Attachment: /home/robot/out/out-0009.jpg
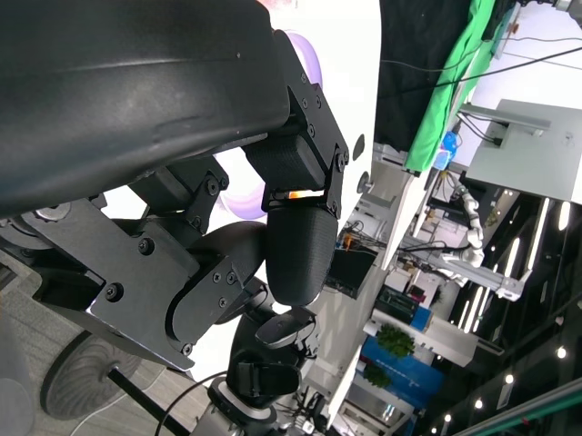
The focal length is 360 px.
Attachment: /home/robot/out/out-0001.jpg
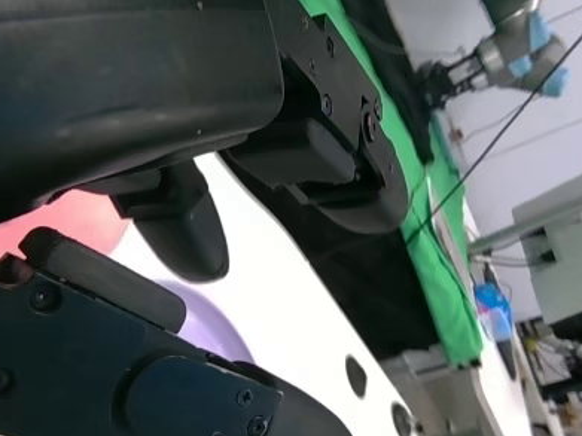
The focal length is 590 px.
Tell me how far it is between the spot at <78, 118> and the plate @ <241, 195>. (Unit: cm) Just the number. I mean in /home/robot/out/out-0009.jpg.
35.4

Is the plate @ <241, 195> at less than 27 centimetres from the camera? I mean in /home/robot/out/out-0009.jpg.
no

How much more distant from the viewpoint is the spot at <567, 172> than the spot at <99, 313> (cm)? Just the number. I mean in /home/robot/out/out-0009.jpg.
118.4

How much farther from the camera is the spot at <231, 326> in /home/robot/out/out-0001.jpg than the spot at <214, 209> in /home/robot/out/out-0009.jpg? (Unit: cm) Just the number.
11.9

